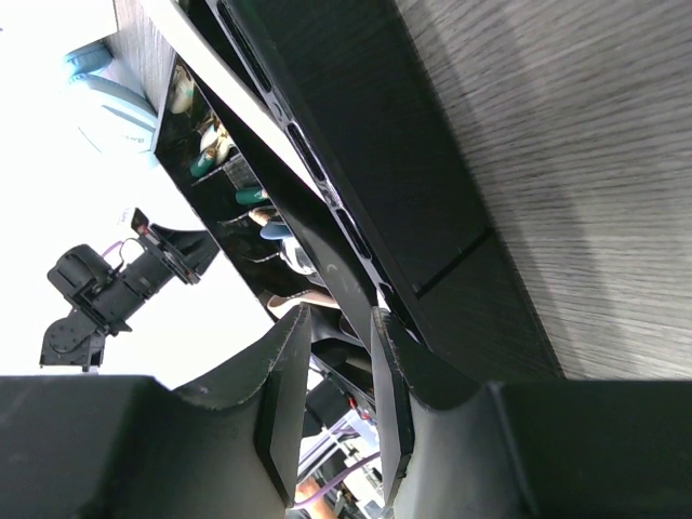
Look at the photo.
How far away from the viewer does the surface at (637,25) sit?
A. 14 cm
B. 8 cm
B.
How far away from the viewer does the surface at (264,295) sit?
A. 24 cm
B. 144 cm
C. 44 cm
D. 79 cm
C.
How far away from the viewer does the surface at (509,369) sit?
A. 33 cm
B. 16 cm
B.
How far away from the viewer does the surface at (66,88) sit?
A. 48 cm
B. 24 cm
A.
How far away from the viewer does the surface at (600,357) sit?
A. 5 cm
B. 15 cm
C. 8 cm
B.
